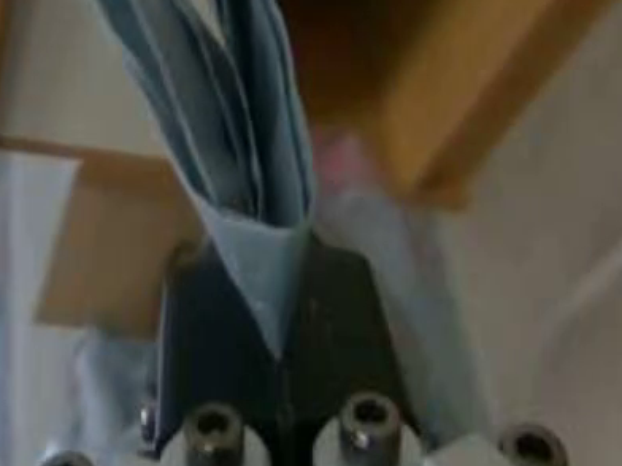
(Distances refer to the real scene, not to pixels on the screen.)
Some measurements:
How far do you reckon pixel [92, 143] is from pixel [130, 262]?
About 73cm

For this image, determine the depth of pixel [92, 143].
About 53cm

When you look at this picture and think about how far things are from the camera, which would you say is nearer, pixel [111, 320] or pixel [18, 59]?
Pixel [18, 59]

